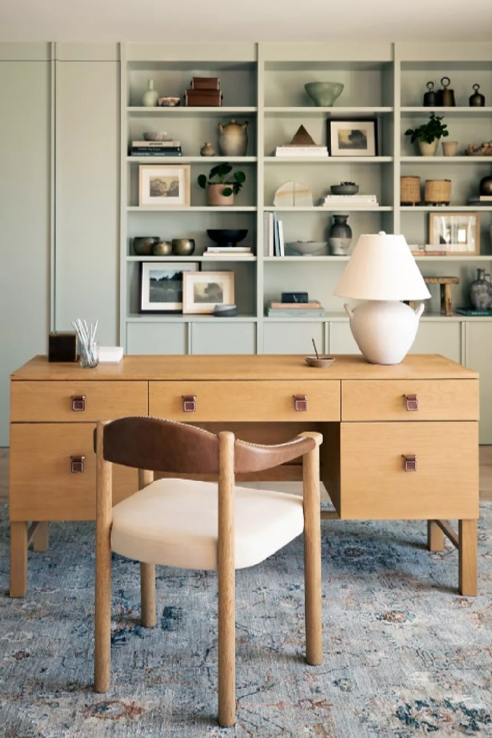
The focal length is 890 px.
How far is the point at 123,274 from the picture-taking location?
18.5 ft

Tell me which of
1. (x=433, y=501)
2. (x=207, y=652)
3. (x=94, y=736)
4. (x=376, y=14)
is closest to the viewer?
(x=94, y=736)

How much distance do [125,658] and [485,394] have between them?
3.70 meters

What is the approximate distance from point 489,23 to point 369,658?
396 cm

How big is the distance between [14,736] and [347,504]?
1.43 metres

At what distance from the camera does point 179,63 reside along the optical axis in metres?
5.63

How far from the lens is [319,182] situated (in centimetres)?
591

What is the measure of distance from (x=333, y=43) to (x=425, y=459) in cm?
334

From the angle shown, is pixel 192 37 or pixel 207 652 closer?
pixel 207 652

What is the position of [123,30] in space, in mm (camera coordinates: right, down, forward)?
(-728, -2017, 5277)

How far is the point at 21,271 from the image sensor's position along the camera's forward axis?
5645mm

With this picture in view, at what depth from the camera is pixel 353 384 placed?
3156 millimetres

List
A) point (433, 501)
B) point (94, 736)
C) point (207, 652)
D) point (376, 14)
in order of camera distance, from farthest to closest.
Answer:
1. point (376, 14)
2. point (433, 501)
3. point (207, 652)
4. point (94, 736)

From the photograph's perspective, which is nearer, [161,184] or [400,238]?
[400,238]

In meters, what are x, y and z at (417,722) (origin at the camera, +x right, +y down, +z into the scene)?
(0.44, 0.90, 2.26)

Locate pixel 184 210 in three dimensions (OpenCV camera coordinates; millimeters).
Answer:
(-399, -1021, 5723)

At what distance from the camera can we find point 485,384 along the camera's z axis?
5719mm

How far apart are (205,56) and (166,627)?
12.6 feet

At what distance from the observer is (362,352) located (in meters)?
3.43

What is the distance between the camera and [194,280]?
19.1 ft

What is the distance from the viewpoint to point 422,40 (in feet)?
18.1

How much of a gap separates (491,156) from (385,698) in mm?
4130

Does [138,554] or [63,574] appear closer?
[138,554]
